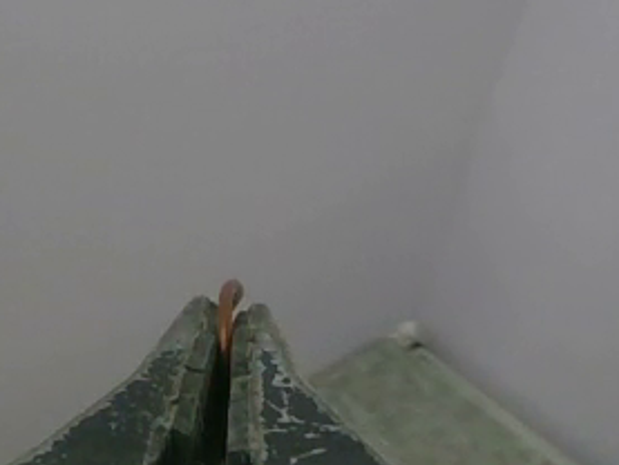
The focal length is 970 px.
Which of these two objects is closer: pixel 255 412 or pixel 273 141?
pixel 255 412

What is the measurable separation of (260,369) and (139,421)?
19mm

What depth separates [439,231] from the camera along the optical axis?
1083 millimetres

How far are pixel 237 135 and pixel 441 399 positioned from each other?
46.0cm

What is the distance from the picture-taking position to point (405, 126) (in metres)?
0.91

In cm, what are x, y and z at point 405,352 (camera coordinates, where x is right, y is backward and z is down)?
(10.8, -111.3, 13.5)

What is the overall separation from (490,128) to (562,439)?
1.150 ft

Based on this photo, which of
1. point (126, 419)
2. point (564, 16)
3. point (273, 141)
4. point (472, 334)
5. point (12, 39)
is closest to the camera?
point (126, 419)

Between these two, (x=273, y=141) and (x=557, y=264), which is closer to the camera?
(x=273, y=141)

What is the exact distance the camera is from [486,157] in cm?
103.3

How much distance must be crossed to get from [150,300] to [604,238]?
46.2 cm

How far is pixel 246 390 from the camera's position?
10.2 cm

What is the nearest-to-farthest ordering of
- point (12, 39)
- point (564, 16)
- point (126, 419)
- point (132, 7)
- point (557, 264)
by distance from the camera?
point (126, 419) → point (12, 39) → point (132, 7) → point (564, 16) → point (557, 264)

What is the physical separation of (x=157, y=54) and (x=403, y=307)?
0.57 metres

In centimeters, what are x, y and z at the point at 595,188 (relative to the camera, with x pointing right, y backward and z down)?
(27.9, -95.6, -4.3)

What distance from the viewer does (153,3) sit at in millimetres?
602

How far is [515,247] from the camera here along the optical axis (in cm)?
104.0

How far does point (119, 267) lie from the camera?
722mm

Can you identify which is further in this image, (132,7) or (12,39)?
(132,7)

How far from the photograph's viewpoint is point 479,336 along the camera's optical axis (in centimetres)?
111.3

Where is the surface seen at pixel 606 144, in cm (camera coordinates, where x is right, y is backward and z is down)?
(28.3, -93.2, -8.5)

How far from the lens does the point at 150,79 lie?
63.8 cm

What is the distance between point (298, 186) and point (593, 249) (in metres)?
0.33
